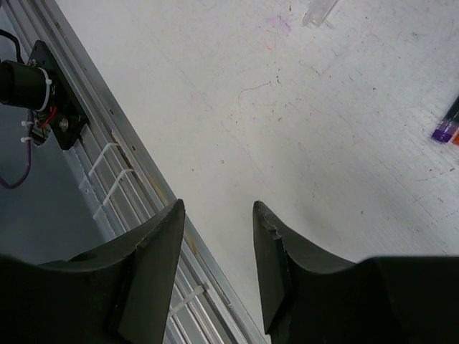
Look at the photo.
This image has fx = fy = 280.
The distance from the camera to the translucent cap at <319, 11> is 213 millimetres.
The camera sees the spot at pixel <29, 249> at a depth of 469 millimetres.
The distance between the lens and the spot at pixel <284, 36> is 229 millimetres.
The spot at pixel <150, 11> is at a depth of 318 millimetres.
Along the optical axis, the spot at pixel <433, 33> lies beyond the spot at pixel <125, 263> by 105 millimetres.
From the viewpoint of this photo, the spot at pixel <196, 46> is 281 millimetres away.
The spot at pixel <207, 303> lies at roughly 279 millimetres from the camera.
